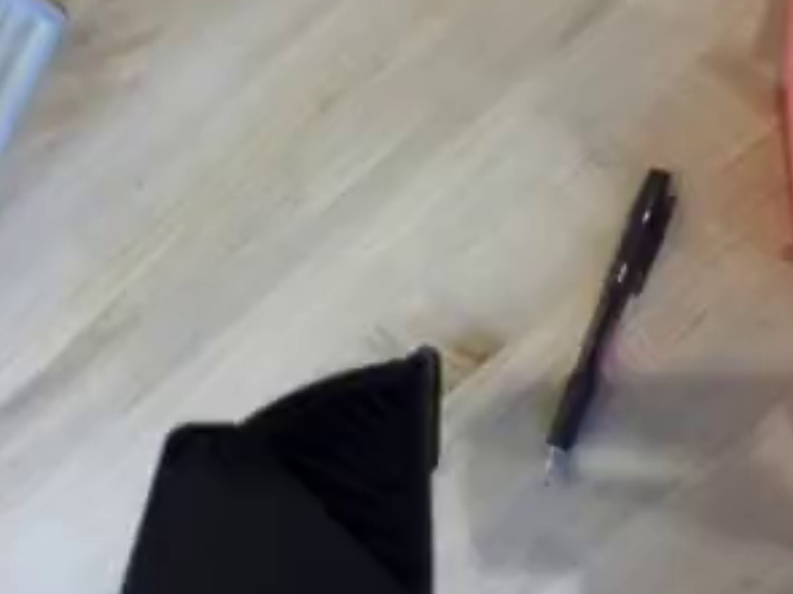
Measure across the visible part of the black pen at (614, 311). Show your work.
True span ≈ 13.6 cm
Edge pixels: (556, 471), (665, 173)
Span in pixels = sqrt((665 - 556)^2 + (471 - 173)^2) = 317 px
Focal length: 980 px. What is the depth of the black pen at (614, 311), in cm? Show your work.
Distance from the camera = focal length * true span / span in pixels = 980 * 13.6 / 317 = 42.0 cm
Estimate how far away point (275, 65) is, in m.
0.478
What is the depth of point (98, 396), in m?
0.465
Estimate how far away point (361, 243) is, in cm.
45.3
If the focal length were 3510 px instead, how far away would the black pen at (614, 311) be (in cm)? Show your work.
Distance from the camera = focal length * true span / span in pixels = 3510 * 13.6 / 317 = 150.6 cm
